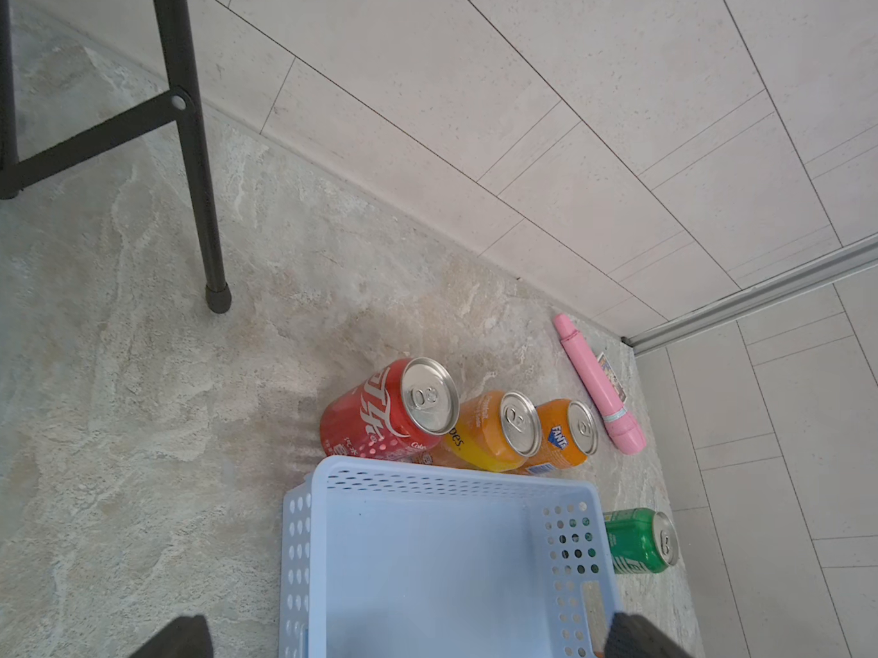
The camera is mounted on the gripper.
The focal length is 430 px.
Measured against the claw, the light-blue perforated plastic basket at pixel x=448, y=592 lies right.
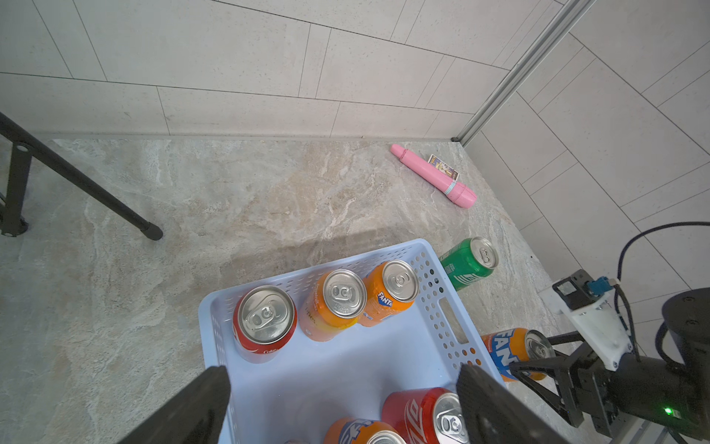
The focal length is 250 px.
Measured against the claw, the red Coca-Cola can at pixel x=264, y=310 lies left.
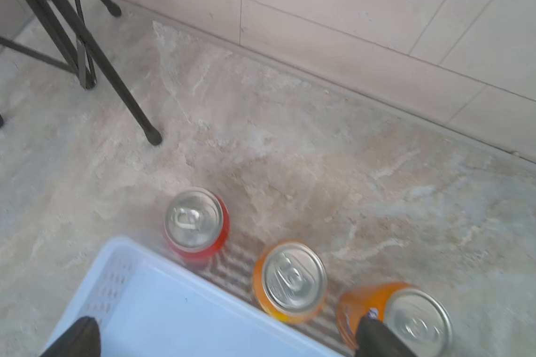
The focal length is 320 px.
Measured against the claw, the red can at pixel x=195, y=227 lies left.
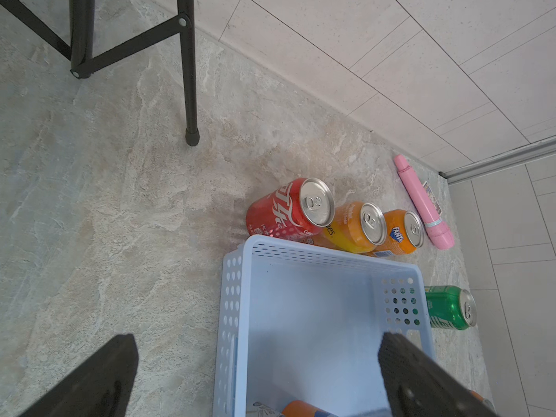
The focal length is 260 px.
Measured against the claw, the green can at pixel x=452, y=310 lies right.
